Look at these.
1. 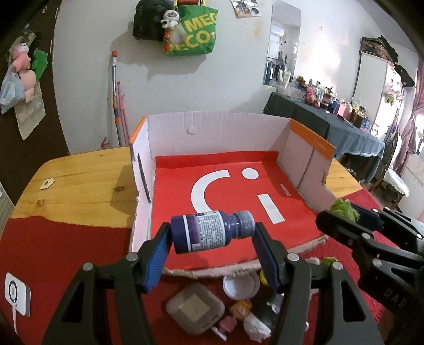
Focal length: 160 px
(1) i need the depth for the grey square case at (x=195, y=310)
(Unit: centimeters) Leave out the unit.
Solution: 12.0
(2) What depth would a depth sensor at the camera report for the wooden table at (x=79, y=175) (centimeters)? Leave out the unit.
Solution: 28.5
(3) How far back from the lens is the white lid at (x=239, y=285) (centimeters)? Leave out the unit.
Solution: 15.4
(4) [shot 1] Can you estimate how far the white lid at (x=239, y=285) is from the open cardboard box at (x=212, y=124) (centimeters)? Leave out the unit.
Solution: 25.3
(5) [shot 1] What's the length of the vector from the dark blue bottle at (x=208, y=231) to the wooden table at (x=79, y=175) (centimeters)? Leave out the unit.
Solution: 36.4
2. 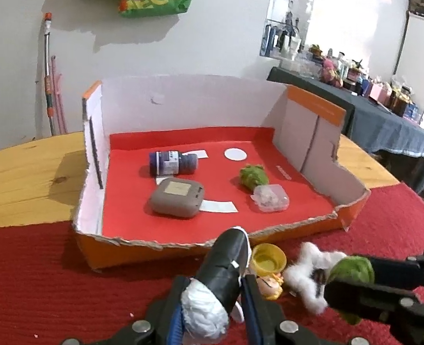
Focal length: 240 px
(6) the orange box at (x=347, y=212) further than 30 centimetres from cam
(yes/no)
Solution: no
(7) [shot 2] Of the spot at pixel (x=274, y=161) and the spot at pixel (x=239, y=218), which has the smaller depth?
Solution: spot at pixel (x=239, y=218)
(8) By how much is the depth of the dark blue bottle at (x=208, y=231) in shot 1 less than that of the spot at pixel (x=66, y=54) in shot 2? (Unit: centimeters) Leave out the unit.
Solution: 85.7
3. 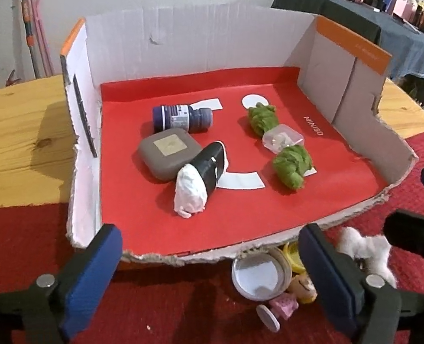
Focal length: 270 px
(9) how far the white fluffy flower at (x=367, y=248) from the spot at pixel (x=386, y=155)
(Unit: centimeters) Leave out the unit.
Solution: 10.8
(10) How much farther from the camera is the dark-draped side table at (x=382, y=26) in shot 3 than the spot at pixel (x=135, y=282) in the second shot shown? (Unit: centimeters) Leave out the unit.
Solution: 52.9
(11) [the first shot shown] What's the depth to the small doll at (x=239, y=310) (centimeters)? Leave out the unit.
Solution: 12.2
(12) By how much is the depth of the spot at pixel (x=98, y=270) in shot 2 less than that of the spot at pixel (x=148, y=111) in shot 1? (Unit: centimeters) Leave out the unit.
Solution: 91.5
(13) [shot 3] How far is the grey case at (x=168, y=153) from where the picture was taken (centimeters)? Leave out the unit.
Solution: 21.6
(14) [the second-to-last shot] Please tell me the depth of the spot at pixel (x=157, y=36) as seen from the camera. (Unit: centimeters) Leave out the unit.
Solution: 107.5
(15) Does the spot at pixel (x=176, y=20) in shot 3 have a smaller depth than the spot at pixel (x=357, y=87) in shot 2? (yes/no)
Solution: yes
